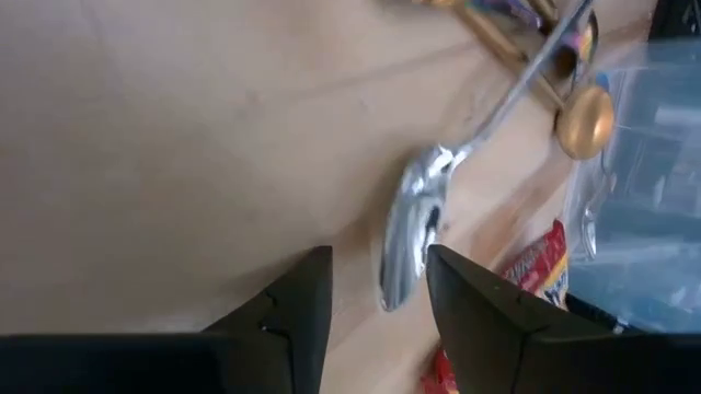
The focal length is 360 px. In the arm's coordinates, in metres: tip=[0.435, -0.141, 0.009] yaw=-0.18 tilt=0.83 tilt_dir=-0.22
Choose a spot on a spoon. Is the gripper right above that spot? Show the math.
Spoon: pixel (417, 209)
Where the gripper would land: (349, 245)
Offset right in the picture ≈ 0.019 m
Offset up in the picture ≈ 0.011 m
Picture right, in the arm's axes = (cos(yaw), sin(yaw)) = (cos(-0.18), sin(-0.18)) = (0.984, -0.179)
Picture up, in the arm's axes = (-sin(yaw), cos(yaw)) = (0.179, 0.984)
Move = offset right · picture right + offset up · picture up = 0.019 · (0.984, -0.179) + 0.011 · (0.179, 0.984) = (0.021, 0.007) m
Goal = tip + move = (0.435, -0.141) + (0.021, 0.007) = (0.456, -0.134) m
Length of the move = √(0.021² + 0.007²) = 0.022 m
Lined up (within 0.02 m)? 0.022 ≥ 0.02, so no
